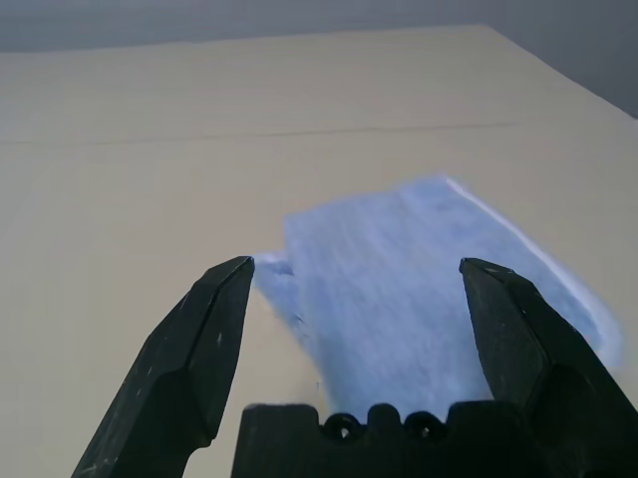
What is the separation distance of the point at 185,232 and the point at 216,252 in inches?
1.50

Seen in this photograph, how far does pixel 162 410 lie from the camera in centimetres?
7.4

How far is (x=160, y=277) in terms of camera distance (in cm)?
26.4

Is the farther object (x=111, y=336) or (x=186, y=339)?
(x=111, y=336)

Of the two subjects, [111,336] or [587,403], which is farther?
[111,336]

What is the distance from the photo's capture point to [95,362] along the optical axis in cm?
21.8

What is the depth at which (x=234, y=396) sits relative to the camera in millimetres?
200

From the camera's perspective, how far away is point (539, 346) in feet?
0.263

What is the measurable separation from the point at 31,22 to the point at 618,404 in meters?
1.004

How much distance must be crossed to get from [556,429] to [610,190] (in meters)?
0.320

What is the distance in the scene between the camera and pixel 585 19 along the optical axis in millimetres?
732

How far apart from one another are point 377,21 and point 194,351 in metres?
0.789

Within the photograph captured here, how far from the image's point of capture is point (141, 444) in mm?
66

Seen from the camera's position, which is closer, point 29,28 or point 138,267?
point 138,267

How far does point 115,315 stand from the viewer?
24.3 centimetres

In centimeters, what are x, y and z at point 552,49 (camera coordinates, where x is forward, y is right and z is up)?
(75.8, 46.5, 37.2)

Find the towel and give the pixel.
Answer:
(439,300)

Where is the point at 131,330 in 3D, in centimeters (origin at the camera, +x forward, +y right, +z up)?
(23.4, -11.0, -5.4)
